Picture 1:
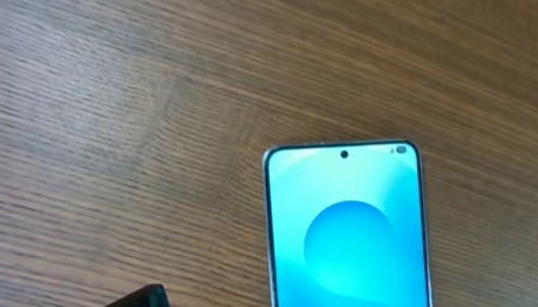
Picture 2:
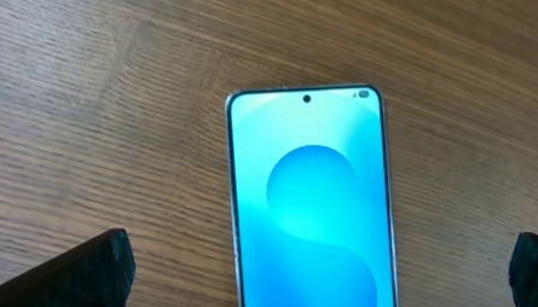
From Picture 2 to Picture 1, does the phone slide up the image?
no
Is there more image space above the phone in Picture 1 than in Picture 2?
yes
